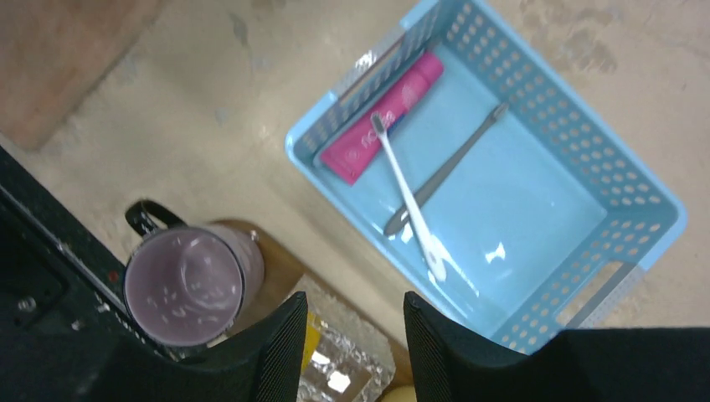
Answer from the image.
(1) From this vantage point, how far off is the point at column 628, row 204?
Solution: The depth is 35.4 cm.
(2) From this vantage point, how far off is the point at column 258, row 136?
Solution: The depth is 38.0 cm.
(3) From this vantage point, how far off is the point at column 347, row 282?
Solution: The depth is 38.0 cm.
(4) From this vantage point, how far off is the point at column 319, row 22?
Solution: The depth is 38.3 cm.
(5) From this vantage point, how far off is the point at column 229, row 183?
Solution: The depth is 37.8 cm.
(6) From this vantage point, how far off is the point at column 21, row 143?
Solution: The depth is 36.5 cm.
